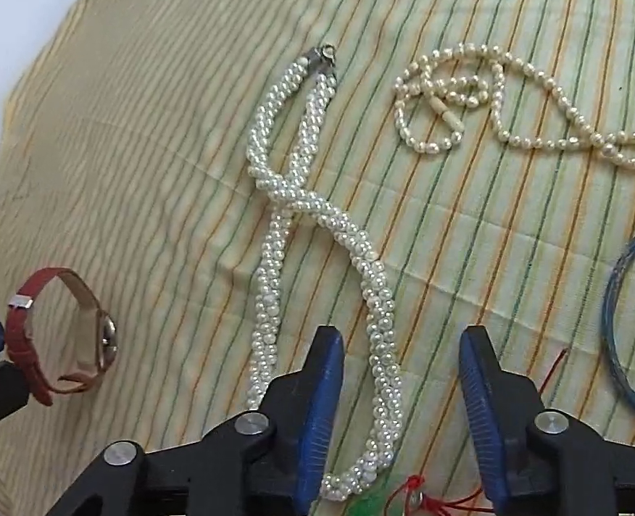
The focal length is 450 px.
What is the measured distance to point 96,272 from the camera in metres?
0.220

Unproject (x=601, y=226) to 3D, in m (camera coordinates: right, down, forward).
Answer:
(0.082, -0.008, 0.111)

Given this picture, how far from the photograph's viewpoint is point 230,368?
0.541ft

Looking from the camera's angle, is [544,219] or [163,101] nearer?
[544,219]

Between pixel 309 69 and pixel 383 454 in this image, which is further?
pixel 309 69

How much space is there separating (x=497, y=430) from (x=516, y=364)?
0.152 feet

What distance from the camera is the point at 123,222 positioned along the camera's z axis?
0.216 meters

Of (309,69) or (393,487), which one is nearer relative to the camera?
(393,487)

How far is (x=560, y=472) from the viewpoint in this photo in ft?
0.198

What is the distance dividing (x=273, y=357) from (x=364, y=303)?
3.9 centimetres

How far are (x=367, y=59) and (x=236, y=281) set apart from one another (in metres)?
0.103

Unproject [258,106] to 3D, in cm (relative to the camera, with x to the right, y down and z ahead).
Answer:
(-2.8, -6.6, 19.0)

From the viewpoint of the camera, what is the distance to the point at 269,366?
0.156 m

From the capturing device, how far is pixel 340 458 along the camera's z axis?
0.137 m

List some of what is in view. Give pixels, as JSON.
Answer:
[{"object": "twisted pearl necklace", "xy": [380, 314]}]

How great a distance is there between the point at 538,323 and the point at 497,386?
3.8cm

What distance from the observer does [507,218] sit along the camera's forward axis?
0.414 ft

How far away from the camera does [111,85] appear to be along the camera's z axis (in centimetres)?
26.3
